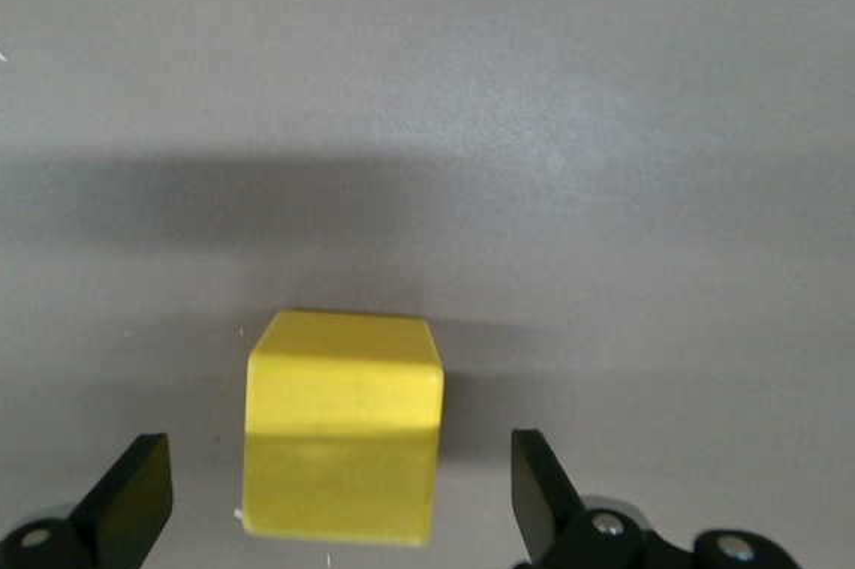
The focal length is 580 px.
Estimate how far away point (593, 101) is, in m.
0.187
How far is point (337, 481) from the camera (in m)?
0.148
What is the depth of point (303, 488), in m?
0.148
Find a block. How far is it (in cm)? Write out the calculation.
Position in the image: (342, 431)
Endpoints: (245, 422), (439, 433)
Span in the image = √((439 - 245)² + (433 - 422)²) = 194 px
Real span ≈ 5.0 cm
Depth = focal length × real span / span in the image = 580 × 5.0 / 194 = 14.9 cm
